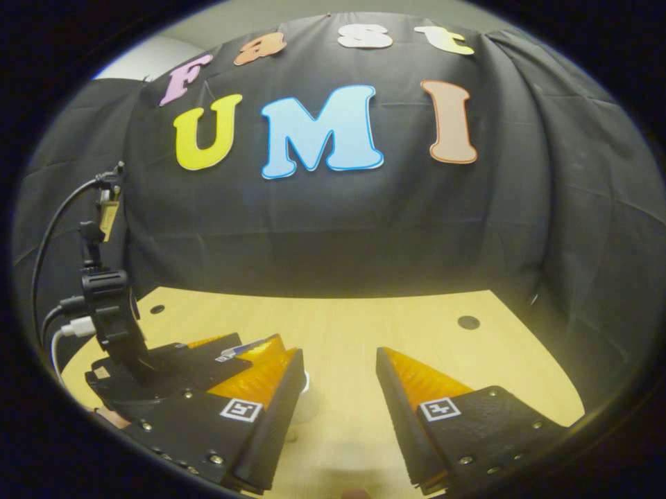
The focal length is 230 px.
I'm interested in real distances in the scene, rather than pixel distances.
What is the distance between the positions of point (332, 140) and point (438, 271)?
531mm

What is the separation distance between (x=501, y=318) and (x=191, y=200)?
102.0 centimetres

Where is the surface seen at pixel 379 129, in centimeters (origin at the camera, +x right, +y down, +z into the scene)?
(11.9, -36.9, 51.0)

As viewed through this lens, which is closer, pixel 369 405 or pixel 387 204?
pixel 369 405

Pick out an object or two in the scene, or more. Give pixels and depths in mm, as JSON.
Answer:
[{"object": "desktop", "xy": [383, 326], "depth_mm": 430}, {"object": "cup", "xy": [304, 400], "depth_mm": 265}]

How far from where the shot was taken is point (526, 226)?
0.49 meters

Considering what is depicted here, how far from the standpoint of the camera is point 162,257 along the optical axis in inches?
28.54

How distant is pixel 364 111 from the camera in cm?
50.1

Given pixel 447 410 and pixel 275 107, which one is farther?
pixel 275 107

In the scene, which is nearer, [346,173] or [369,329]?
[369,329]

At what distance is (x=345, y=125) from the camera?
52.7 cm

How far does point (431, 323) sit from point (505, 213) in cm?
43.6

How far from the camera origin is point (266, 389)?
87mm

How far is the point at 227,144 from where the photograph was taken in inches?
24.27

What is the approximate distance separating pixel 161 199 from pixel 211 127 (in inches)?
14.93

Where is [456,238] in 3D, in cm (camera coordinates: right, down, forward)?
(35.5, -4.0, 57.4)

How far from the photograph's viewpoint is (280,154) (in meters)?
0.60

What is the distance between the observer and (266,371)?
0.11m
